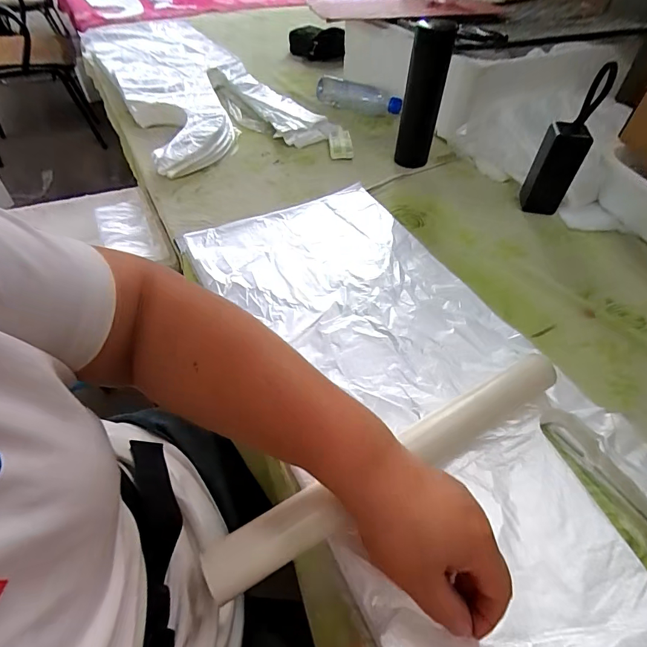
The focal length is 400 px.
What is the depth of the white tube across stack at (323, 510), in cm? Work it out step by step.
Opposite edges: (205, 583), (552, 367)
Actual size ≈ 36.1 cm
Size in pixels = √((552 − 205)² + (583 − 367)²) = 409 px
Depth = focal length × actual size / size in pixels = 400 × 36.1 / 409 = 35.3 cm
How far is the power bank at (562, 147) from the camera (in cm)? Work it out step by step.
Opposite edges: (607, 62), (531, 213)
Actual size ≈ 25.2 cm
Size in pixels = √((607 − 531)² + (213 − 62)²) = 169 px
Depth = focal length × actual size / size in pixels = 400 × 25.2 / 169 = 59.6 cm
